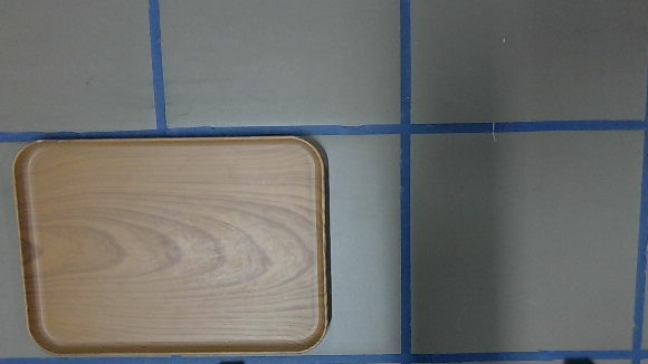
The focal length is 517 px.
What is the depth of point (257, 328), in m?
0.538
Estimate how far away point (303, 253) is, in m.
0.528
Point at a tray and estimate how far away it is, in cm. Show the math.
Position in the image: (174, 247)
Edge pixels: (20, 249), (328, 244)
Apparent size = √((328 − 20)² + (249 − 244)²) = 308 px
True size ≈ 31.6 cm
Distance = focal length × true size ÷ apparent size = 517 × 31.6 ÷ 308 = 53.0 cm
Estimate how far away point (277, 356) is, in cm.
54.3
